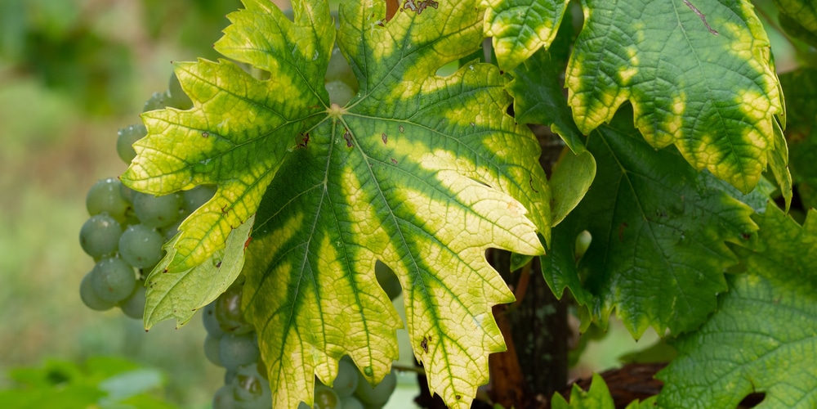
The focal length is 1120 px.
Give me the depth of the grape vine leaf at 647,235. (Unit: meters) 0.385
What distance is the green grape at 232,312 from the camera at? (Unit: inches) 15.7
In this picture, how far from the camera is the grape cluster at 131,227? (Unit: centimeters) 40.4
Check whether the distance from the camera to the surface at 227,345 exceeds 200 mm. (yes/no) Yes
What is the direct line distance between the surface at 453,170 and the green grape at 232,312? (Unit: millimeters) 101
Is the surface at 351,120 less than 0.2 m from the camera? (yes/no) No
